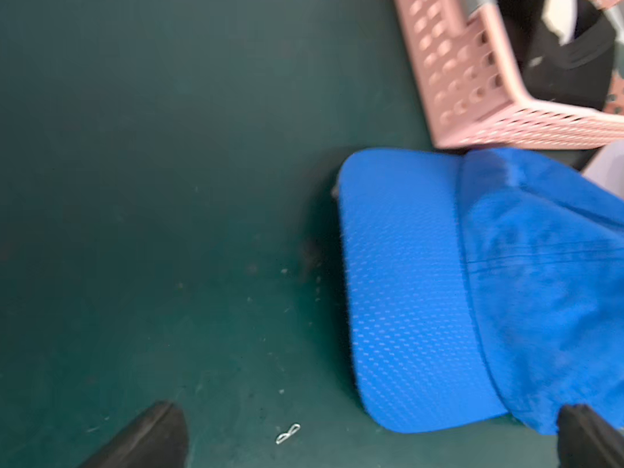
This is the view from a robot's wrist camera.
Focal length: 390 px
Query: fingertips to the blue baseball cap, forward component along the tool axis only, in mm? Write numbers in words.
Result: one hundred sixteen millimetres
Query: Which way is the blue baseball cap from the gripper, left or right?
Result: right
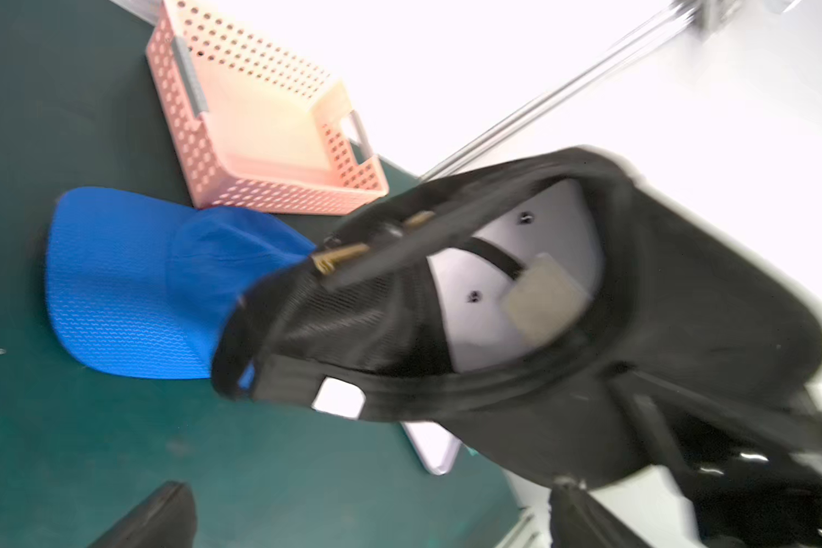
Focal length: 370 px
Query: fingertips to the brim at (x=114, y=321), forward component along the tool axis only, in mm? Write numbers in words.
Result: one hundred eighty-three millimetres
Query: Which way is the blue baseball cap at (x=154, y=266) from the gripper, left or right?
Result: left
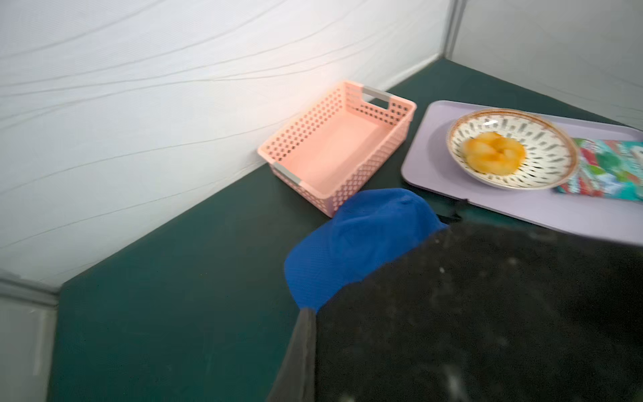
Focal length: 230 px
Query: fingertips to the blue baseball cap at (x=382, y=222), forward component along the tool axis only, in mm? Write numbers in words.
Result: two hundred six millimetres
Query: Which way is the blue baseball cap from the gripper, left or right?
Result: right
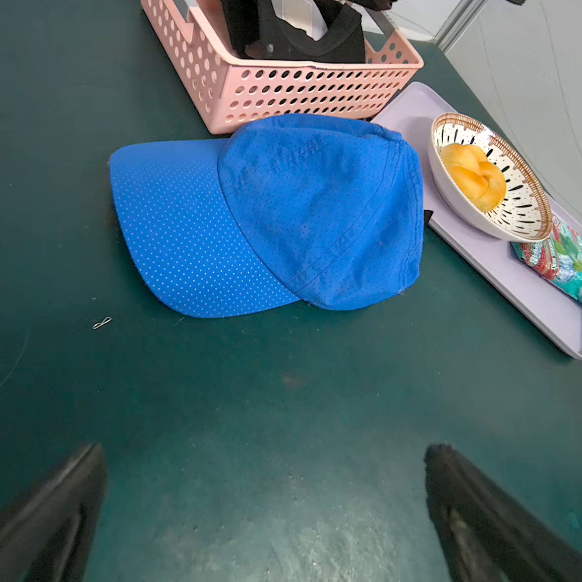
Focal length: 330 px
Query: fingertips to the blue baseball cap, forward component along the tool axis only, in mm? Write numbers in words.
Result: one hundred eighty-one millimetres
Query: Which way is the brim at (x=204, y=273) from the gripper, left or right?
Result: left
